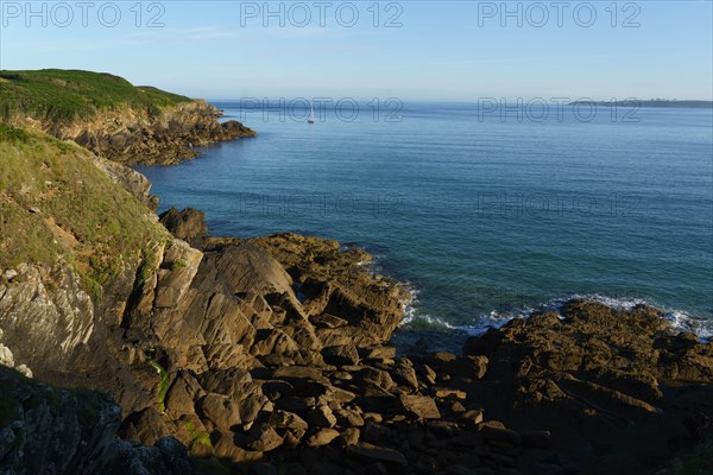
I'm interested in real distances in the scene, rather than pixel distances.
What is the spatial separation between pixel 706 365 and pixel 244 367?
27698 mm

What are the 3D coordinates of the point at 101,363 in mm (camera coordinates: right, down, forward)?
(-11378, 5649, 24031)

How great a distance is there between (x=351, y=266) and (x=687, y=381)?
26.8 metres

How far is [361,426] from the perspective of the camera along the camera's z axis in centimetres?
2534

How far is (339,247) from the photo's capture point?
53844 millimetres

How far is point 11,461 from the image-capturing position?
12438mm

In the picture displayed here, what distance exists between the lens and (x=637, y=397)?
29406mm

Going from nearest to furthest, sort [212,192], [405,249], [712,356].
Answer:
[712,356] < [405,249] < [212,192]

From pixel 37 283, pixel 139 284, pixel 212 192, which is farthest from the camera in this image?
pixel 212 192

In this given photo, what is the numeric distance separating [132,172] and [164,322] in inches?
467

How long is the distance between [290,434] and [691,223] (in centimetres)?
5814

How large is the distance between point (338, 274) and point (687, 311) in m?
27.6

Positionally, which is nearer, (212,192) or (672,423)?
(672,423)

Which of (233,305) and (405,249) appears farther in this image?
(405,249)

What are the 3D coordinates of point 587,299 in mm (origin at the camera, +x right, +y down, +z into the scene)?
(18622, 5026, 43375)

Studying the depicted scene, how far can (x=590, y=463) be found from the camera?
2378 cm

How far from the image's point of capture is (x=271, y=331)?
104ft

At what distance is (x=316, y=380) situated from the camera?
92.9 ft

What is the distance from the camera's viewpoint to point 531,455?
24.5m

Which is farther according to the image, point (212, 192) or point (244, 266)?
point (212, 192)

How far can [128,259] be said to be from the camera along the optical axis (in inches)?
1096

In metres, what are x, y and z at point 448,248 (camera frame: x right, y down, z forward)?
(9.39, 1.15, 54.88)

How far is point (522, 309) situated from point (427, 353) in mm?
11060
